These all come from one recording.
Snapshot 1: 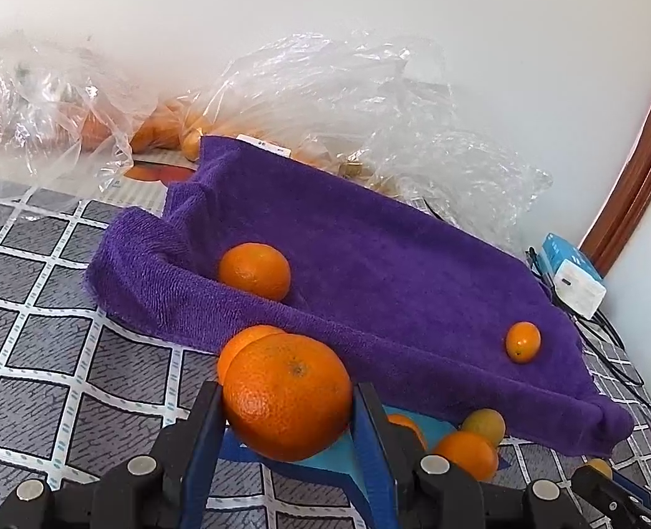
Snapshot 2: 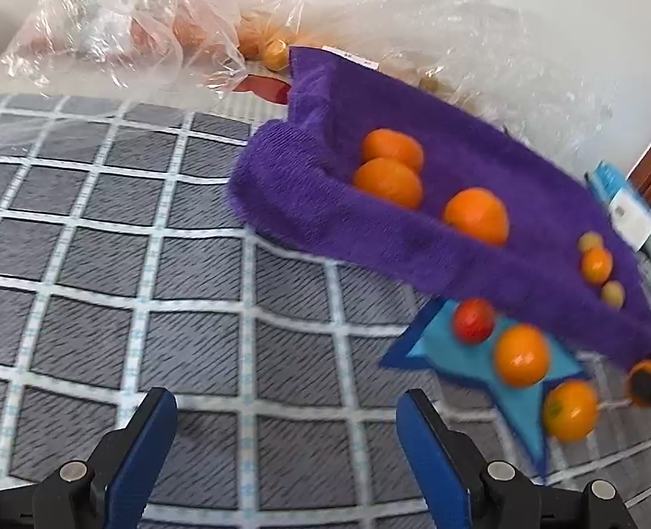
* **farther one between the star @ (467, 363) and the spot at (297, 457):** star @ (467, 363)
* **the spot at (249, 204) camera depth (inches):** 6.7
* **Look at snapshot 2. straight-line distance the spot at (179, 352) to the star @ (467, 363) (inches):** 5.4
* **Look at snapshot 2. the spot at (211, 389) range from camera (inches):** 4.9
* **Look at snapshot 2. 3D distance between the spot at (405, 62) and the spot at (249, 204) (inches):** 12.0
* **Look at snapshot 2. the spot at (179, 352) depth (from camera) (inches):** 5.1
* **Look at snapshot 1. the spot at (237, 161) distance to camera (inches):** 11.9
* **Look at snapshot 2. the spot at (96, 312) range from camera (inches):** 5.0
